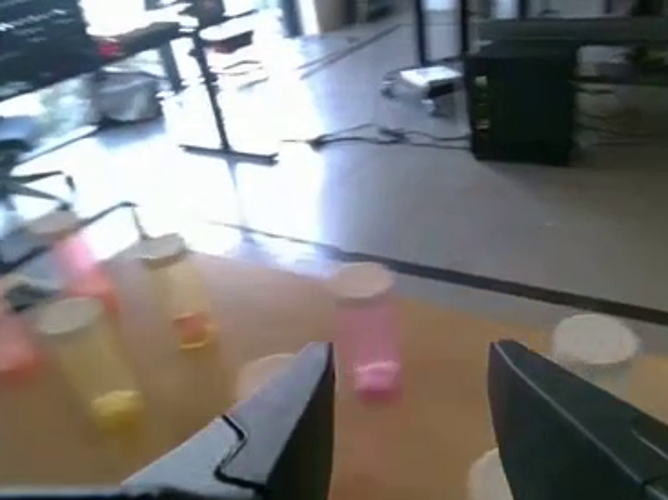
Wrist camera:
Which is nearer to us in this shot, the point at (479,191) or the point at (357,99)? point at (479,191)
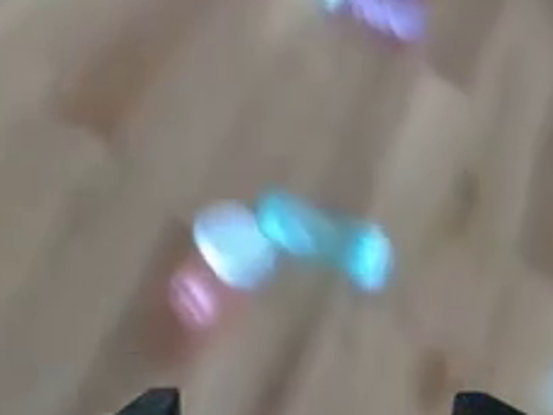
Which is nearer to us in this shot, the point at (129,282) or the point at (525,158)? point at (129,282)
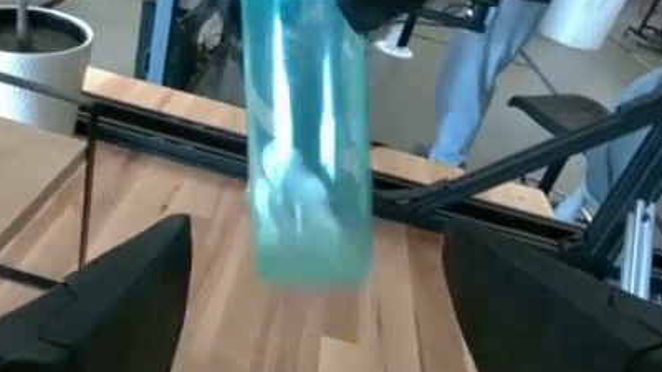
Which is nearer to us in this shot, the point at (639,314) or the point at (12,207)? point at (639,314)
